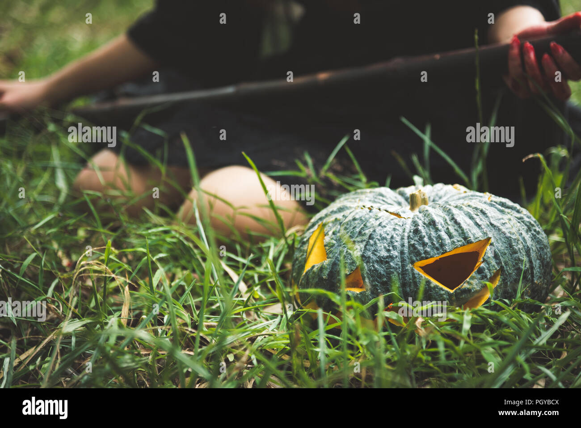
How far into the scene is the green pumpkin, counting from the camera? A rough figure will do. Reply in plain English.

I'd estimate 44cm.

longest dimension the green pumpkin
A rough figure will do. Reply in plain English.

Best guess, 21cm.

